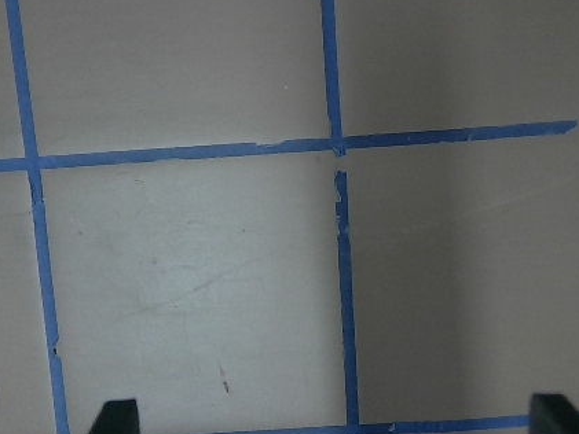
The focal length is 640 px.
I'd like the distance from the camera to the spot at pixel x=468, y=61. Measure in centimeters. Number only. 48.5
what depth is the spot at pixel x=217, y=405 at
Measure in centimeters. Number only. 53.6
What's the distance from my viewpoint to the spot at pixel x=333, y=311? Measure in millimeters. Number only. 521
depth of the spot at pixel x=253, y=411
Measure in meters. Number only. 0.537
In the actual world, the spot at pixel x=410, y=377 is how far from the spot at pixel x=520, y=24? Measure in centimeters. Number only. 29.3
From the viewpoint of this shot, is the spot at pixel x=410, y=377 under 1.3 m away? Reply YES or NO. YES.
